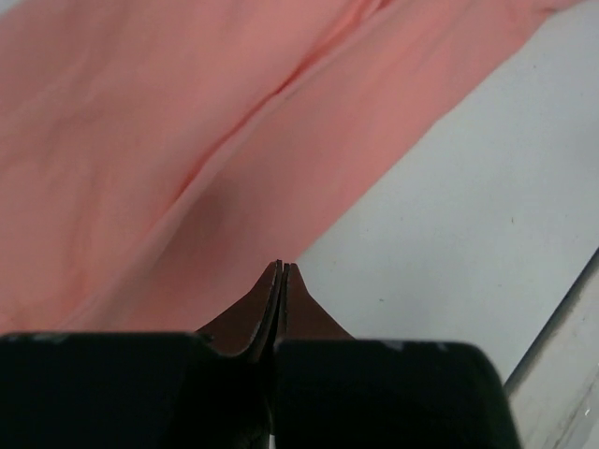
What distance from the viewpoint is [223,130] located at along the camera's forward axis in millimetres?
223

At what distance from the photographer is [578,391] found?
378mm

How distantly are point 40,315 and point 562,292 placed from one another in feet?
1.424

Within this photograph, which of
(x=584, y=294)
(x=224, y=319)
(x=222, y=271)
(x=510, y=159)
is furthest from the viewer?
(x=584, y=294)

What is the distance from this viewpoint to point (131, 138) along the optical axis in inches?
8.07

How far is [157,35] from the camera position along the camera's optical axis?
20.5 cm

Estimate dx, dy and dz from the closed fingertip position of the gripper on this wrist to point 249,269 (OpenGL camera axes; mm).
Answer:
(-25, -10, -88)

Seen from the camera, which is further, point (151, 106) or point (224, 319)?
point (151, 106)

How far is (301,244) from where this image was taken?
24.9cm

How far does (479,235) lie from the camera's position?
0.310 meters

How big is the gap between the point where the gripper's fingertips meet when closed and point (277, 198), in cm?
9.8

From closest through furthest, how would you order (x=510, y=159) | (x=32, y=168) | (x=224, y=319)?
(x=224, y=319) < (x=32, y=168) < (x=510, y=159)

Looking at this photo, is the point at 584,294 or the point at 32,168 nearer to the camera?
the point at 32,168

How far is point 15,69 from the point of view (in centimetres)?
18.3

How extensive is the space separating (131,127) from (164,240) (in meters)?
0.067

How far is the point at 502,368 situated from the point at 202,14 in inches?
14.78

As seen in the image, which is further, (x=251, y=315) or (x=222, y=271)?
(x=222, y=271)

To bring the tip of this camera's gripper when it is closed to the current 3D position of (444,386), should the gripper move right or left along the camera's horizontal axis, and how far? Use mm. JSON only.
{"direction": "right", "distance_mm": 18}

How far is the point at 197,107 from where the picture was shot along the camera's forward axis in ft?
0.710

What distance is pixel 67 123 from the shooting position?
193 millimetres

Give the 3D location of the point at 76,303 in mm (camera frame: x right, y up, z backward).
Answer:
(-124, -43, -202)

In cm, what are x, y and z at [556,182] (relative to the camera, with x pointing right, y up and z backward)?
(24.3, 4.1, -34.1)

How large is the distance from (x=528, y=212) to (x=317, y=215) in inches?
8.33

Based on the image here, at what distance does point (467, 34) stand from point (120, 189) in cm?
27.7

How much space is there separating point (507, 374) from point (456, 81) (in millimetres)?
269

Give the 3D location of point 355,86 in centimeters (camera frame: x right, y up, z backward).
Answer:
(4.0, 9.7, -25.3)

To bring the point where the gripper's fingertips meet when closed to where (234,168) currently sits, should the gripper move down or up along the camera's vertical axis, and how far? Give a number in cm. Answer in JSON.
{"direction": "up", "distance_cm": 5.4}
